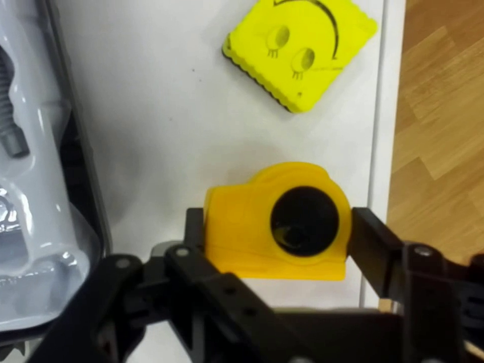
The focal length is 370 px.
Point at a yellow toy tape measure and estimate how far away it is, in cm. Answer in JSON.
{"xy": [277, 218], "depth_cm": 16.4}
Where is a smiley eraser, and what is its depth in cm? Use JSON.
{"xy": [297, 38], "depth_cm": 16.3}
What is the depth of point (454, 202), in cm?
33.0
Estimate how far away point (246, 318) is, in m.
0.085
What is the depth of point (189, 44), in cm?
18.4
